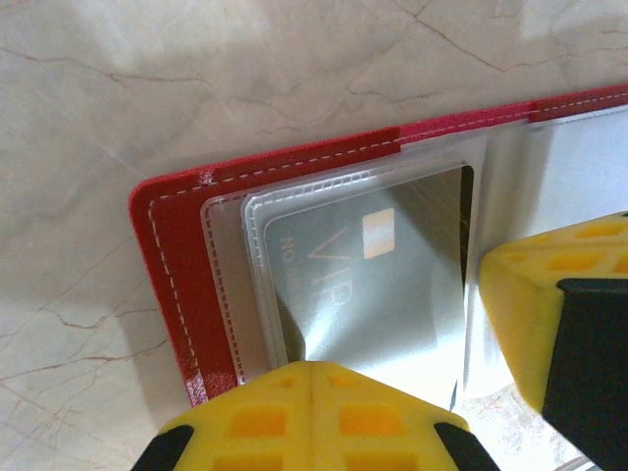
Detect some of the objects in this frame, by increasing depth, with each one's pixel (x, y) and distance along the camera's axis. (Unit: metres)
- red card holder: [165, 210]; 0.073 m
- silver VIP card: [359, 272]; 0.094 m

